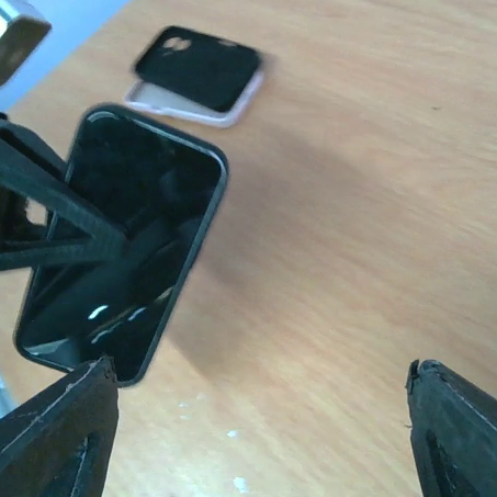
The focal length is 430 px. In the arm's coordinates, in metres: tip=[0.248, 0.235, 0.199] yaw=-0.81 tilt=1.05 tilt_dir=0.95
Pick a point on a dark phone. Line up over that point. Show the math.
Dark phone: at (204, 68)
Spot straight below the gripper: (365, 458)
Error right in the image ~ -0.119 m
Error up in the image ~ 0.367 m
Image right, in the arm's axes = (cos(yaw), sin(yaw)) = (cos(-0.81), sin(-0.81)) = (0.689, -0.724)
Image up, in the arm's axes = (-sin(yaw), cos(yaw)) = (0.724, 0.689)
Move = error right * image right + error up * image up = -0.119 * (0.689, -0.724) + 0.367 * (0.724, 0.689) = (0.184, 0.339) m
Goal = tip + move = (0.248, 0.235) + (0.184, 0.339) = (0.432, 0.574) m
Distance to move = sqrt(0.184**2 + 0.339**2) = 0.386 m
Lined up before moving (within 0.02 m)? 0.386 >= 0.02, so no
